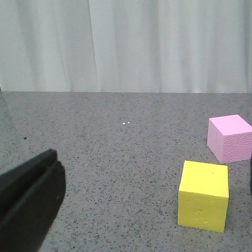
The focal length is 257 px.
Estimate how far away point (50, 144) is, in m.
0.523
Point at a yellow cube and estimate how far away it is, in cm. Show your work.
Position in the image: (204, 195)
Opposite edges: (199, 228), (207, 163)
Size in pixels = √((207 − 199)² + (228 − 163)²) = 65 px
Actual size ≈ 8.4 cm
Depth = focal length × actual size ÷ size in pixels = 257 × 8.4 ÷ 65 = 33.2 cm
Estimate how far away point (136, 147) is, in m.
0.506
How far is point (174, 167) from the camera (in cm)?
45.3
